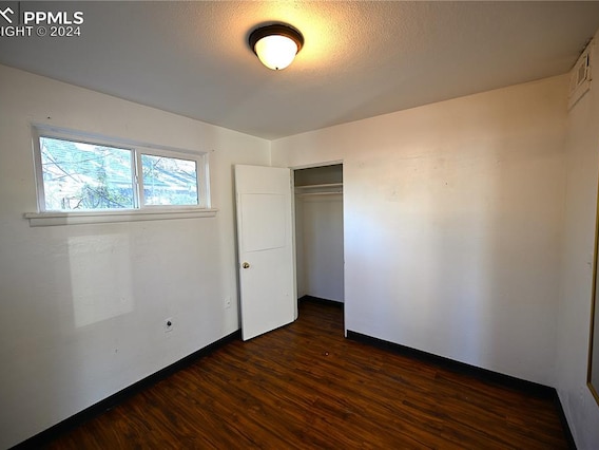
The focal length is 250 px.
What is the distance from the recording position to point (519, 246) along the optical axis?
78.8 inches

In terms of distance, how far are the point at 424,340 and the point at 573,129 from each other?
1970 millimetres

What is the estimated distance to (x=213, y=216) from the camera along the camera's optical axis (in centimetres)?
265

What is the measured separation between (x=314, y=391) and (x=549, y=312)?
6.14ft

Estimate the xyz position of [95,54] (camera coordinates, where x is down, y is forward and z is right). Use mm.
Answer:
(-965, 1356, -1162)

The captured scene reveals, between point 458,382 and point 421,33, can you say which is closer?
point 421,33

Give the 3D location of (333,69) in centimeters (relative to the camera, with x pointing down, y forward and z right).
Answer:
(-101, 162, 21)

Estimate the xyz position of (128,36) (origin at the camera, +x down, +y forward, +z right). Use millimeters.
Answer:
(-960, 1228, -878)

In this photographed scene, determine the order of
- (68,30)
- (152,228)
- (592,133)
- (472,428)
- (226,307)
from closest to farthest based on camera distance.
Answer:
(68,30) → (592,133) → (472,428) → (152,228) → (226,307)

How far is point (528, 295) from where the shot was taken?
199 cm

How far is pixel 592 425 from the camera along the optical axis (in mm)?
1320

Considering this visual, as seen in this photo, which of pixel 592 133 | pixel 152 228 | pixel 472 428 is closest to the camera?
pixel 592 133

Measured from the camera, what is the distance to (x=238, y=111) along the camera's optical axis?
228cm

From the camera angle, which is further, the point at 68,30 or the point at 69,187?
the point at 69,187

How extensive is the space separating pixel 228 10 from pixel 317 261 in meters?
3.37

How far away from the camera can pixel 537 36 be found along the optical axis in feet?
4.57

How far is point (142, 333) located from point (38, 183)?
1.36 metres

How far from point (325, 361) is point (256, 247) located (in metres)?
1.39

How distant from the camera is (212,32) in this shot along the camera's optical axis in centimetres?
123

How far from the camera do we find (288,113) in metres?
2.38

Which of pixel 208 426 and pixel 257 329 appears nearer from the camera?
pixel 208 426

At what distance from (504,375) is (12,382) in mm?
3496

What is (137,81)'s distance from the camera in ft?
5.50
